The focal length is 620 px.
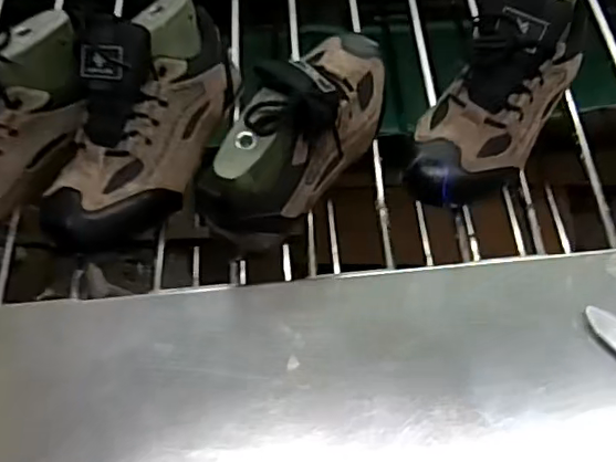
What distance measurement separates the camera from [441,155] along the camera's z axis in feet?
1.820

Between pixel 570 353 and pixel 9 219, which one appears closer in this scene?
pixel 570 353

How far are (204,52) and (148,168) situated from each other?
140mm

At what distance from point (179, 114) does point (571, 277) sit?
0.377 m

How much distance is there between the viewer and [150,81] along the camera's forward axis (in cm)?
57.8

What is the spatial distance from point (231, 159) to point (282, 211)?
69 mm

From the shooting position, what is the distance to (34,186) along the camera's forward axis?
613 millimetres

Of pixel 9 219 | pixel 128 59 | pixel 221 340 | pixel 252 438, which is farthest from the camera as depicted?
pixel 9 219

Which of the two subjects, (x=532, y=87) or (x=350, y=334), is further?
(x=532, y=87)

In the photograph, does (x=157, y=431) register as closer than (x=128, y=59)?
Yes

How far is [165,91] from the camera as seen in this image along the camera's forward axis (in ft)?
1.932

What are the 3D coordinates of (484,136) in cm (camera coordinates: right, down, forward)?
(16.0, -8.3, 56.2)

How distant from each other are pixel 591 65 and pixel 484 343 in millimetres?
678

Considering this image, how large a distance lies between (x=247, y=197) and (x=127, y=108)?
0.149 m

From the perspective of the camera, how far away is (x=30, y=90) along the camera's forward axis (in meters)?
0.587

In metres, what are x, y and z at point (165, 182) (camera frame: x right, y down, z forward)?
(-0.125, -0.040, 0.569)

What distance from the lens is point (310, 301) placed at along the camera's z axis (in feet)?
1.656

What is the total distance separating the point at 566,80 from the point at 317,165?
0.264 metres

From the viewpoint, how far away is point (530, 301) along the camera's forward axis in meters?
0.486

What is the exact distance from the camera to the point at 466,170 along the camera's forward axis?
0.558m

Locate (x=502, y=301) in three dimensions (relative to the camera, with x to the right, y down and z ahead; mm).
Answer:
(156, 57, 486)

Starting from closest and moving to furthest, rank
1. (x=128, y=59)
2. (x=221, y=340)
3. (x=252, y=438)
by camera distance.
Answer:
(x=252, y=438) < (x=221, y=340) < (x=128, y=59)

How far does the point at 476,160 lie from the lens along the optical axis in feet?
1.833
